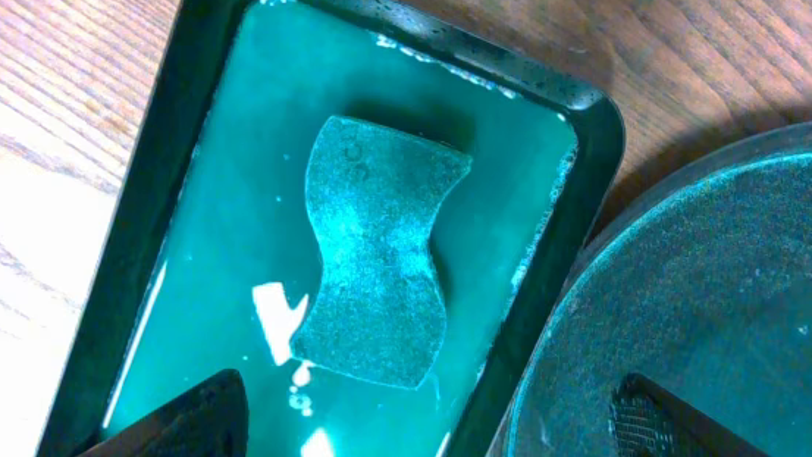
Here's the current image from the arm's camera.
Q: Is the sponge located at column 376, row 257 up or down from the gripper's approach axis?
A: down
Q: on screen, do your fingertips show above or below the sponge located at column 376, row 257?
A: below
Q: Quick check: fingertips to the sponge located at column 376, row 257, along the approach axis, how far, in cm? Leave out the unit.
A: 12.0
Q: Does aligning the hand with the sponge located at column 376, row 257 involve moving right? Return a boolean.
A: false
